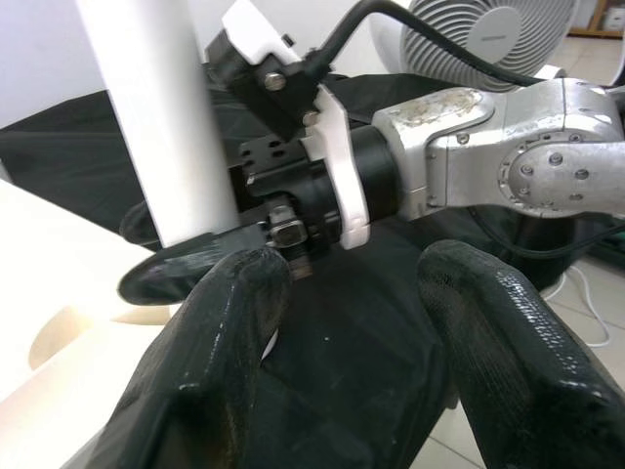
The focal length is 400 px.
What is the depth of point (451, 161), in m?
0.18
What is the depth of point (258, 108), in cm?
15.9
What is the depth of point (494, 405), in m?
0.07
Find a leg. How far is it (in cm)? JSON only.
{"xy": [157, 108], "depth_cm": 15.7}
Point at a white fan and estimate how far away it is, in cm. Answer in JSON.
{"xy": [498, 33], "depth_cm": 48.6}
